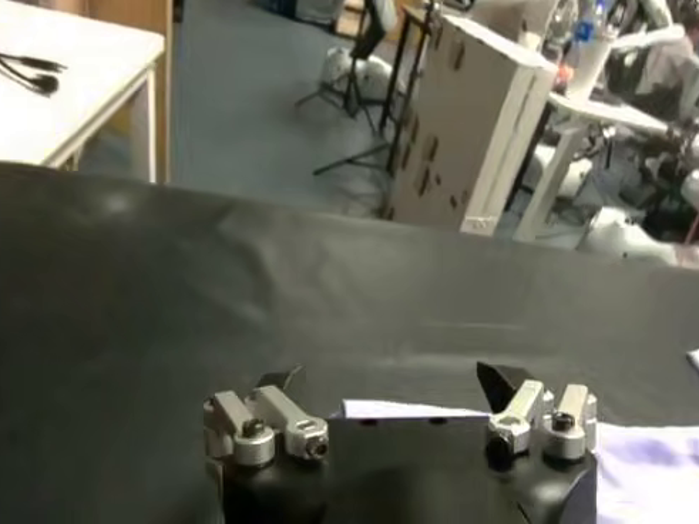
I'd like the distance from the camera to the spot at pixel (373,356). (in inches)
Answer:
roughly 13.2 inches
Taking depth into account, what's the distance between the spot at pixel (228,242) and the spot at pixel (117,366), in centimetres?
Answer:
roughly 14.8 centimetres
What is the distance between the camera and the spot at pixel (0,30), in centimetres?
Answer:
roughly 72.5 centimetres
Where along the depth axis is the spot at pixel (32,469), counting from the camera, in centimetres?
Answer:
roughly 23.0 centimetres
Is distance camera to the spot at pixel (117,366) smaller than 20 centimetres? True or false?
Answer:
false
